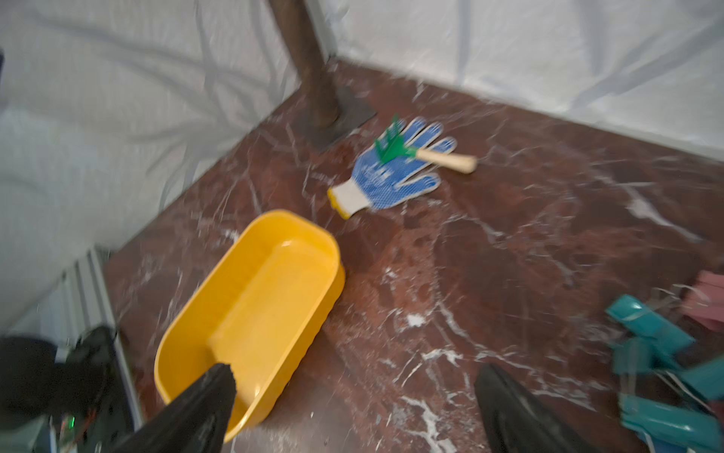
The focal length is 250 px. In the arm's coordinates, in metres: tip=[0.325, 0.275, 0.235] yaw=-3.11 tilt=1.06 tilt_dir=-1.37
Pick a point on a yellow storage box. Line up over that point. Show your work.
Yellow storage box: pixel (250, 321)
Where the gripper would land: (412, 392)
Gap right in the image: about -0.227 m
Gap up in the image: about 0.083 m
Image right, in the arm's axes = (cos(yaw), sin(yaw)) = (cos(-3.11), sin(-3.11)) = (-1.000, -0.032)
Image up, in the arm's axes = (-sin(yaw), cos(yaw)) = (0.032, -1.000)
Move = gap right * image right + gap up * image up = -0.227 * (-1.000, -0.032) + 0.083 * (0.032, -1.000) = (0.230, -0.076) m
Goal = tip + move = (0.325, 0.275) + (0.230, -0.076) = (0.555, 0.199) m
Distance to move = sqrt(0.230^2 + (-0.076)^2) = 0.242 m
Lined up before the move (within 0.02 m)? 0.242 >= 0.02, so no
